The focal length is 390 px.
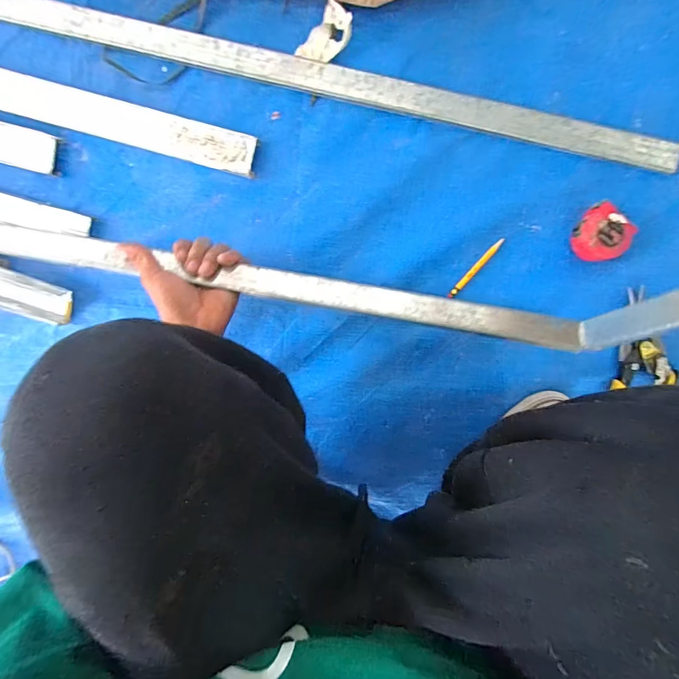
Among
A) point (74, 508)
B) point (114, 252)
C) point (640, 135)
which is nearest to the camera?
point (74, 508)

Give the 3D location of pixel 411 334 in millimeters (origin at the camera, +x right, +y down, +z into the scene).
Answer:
(102, -8, 553)

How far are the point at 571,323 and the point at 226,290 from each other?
1.339ft

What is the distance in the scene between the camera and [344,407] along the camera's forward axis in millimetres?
576

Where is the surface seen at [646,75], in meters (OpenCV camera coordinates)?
(0.400, -0.343, 0.513)

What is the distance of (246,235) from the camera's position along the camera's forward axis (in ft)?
1.761

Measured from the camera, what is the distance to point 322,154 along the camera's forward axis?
0.529 m

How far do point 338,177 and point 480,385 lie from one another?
348 millimetres

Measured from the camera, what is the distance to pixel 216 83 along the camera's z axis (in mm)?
514

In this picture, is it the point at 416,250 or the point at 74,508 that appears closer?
the point at 74,508

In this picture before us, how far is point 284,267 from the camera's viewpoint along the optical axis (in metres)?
0.538

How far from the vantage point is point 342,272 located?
0.545m

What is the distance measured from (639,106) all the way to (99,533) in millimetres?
740

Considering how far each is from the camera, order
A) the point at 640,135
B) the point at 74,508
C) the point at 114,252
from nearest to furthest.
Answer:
the point at 74,508, the point at 114,252, the point at 640,135

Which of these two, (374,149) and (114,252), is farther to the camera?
(374,149)

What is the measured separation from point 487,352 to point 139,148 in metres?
0.547

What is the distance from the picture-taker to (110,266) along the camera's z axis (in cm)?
46.9

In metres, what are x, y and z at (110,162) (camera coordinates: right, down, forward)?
(-0.311, -0.240, 0.536)

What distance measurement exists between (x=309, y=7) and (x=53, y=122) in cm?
36.3

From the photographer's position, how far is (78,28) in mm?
498

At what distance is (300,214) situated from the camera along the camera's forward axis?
53.9cm

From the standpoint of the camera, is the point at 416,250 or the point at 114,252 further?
the point at 416,250

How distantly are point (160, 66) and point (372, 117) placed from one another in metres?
0.283
